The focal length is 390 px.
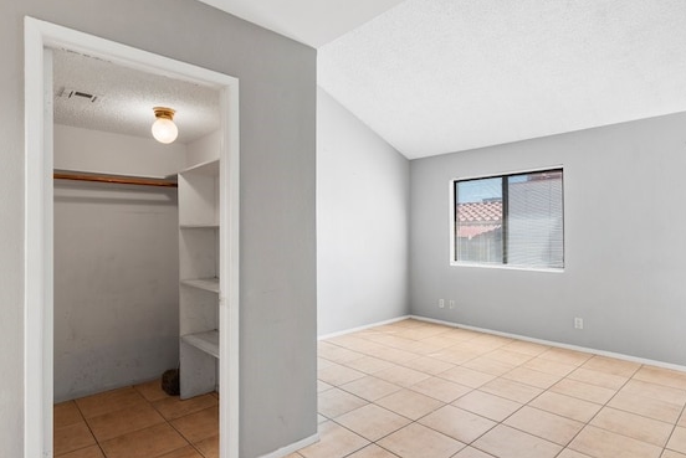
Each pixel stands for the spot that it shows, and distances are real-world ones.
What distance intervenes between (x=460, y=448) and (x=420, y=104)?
3486 millimetres

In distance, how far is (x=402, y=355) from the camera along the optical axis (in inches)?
164

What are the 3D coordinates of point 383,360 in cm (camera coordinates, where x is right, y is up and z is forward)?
(42, -137, 401)

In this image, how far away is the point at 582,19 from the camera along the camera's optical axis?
2783 mm

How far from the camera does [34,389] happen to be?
1482mm

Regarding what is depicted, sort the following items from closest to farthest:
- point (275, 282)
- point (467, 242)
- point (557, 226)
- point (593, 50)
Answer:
point (275, 282) < point (593, 50) < point (557, 226) < point (467, 242)

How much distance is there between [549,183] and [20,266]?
4.87 m

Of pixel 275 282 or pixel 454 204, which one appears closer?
pixel 275 282

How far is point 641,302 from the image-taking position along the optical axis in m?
3.80

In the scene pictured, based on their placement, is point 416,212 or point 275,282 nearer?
point 275,282

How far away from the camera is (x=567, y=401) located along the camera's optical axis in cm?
296

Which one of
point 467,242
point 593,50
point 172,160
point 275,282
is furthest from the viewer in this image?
point 467,242

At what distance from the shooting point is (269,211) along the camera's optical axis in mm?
2235

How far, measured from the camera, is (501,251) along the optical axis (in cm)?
504

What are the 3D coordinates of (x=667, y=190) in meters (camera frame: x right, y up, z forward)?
(3.12, 0.37, 3.66)

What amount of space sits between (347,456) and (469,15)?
3.20 m

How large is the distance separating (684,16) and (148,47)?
3.35 metres

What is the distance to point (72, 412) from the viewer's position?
2.84m

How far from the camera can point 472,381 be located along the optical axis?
3399 millimetres

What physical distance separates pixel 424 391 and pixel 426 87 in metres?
2.99

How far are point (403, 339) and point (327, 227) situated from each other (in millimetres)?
1674

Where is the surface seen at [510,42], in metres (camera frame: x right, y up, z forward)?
(1.37, 1.52, 3.19)

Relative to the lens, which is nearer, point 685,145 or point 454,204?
point 685,145
